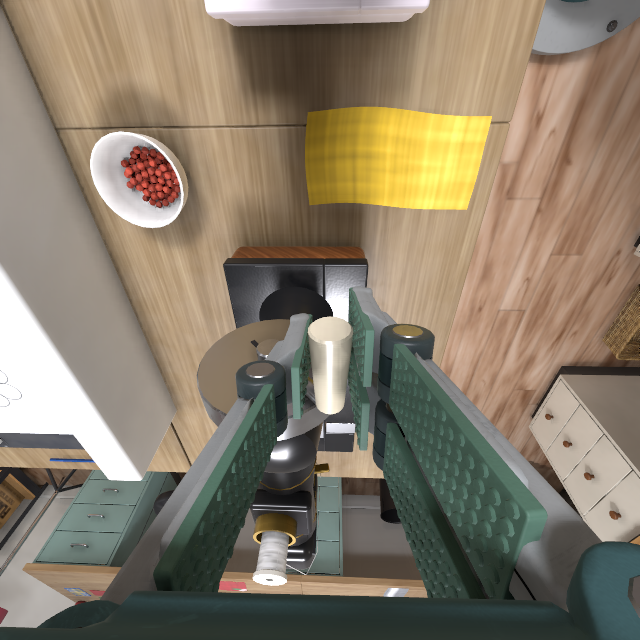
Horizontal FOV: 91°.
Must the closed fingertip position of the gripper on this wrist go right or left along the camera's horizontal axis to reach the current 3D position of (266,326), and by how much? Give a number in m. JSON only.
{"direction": "left", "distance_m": 0.055}

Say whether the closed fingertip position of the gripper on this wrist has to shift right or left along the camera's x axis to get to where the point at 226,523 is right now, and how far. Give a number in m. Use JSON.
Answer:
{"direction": "left", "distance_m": 0.030}

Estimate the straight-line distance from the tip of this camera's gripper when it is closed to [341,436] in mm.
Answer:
435

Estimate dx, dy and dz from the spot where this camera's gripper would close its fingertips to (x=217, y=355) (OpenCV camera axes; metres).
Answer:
(-0.090, 0.013, 0.079)

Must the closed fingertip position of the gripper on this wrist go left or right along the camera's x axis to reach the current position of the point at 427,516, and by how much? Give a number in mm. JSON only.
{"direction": "right", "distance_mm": 24}

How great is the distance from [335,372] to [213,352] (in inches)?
5.21

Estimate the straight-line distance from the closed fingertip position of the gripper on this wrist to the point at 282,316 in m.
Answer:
0.19

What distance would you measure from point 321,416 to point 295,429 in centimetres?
2.1

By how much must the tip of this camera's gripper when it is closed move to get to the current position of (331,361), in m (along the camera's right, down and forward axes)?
(0.000, 0.005, -0.014)

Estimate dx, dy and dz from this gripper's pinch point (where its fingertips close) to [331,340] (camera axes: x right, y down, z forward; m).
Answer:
(0.000, -0.006, -0.020)

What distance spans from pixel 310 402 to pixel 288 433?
0.03 m

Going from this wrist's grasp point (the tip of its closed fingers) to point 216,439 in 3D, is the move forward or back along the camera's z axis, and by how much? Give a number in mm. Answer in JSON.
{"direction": "back", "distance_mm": 77}

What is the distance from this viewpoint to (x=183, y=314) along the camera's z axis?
50.5 cm

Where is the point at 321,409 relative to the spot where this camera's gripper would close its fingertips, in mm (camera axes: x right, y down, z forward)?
(-5, 38, 15)

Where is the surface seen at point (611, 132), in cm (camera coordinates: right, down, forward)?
(98.9, -63.6, 105.7)

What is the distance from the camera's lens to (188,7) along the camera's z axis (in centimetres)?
29.5

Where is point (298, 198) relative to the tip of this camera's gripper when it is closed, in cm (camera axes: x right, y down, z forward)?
(-3.3, -16.9, 21.8)

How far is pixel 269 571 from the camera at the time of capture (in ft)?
0.86

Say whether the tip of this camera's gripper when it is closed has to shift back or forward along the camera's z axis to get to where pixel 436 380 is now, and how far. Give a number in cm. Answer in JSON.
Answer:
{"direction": "back", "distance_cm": 8.7}

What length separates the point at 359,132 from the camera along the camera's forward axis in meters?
0.35
